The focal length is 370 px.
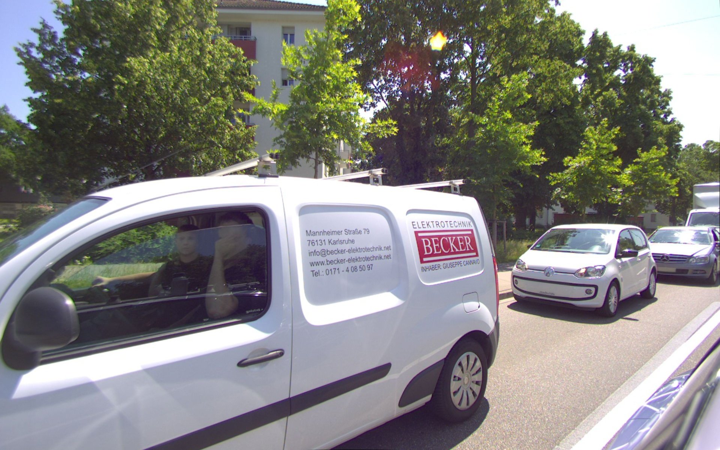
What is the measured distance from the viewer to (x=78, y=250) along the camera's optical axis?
1443 millimetres

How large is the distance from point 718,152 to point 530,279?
6007 centimetres

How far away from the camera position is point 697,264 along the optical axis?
929cm

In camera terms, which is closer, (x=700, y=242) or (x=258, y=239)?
(x=258, y=239)

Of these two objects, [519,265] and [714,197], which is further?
[714,197]

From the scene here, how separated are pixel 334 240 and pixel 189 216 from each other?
32.1 inches

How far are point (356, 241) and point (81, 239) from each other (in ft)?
4.49

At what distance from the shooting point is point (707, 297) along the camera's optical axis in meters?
7.49

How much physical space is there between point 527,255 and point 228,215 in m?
6.21

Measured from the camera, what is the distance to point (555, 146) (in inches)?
956

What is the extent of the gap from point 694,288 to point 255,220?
10663mm

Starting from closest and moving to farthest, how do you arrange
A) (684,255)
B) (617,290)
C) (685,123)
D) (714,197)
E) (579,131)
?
(617,290) → (684,255) → (714,197) → (579,131) → (685,123)

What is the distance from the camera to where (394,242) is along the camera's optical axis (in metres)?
2.50

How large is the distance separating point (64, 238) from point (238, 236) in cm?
77

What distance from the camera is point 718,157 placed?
47721mm

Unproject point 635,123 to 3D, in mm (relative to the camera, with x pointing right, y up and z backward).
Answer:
(23659, 7893, -31475)

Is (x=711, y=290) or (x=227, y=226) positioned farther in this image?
(x=711, y=290)

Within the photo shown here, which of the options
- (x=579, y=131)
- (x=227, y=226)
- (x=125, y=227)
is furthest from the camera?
(x=579, y=131)

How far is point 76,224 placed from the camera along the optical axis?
1.45 m

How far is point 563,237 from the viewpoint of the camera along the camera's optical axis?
26.3 ft

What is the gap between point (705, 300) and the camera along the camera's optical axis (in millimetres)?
7201

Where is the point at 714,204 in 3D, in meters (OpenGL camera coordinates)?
(15.81, 0.71, -16.38)

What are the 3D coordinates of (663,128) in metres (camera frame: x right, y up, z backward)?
(27.00, 7.75, -32.54)
